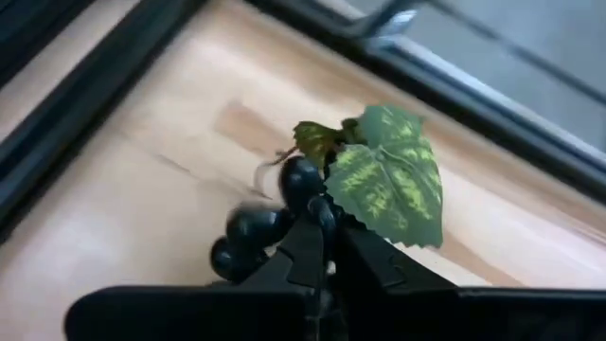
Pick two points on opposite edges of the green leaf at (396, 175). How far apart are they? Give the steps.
Actual span ≈ 3.5 cm
Opposite edges: (347, 146), (441, 201)
Span in the image = √((441 − 347)² + (201 − 146)²) = 109 px
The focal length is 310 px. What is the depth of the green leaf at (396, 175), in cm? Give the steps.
Distance from the camera = focal length × actual span / span in the image = 310 × 3.5 / 109 = 10.0 cm
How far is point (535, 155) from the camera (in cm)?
23.3
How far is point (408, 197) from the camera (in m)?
0.10
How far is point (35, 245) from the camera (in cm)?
15.1
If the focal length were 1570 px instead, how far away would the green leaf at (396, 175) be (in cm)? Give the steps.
Distance from the camera = focal length × actual span / span in the image = 1570 × 3.5 / 109 = 50.4 cm
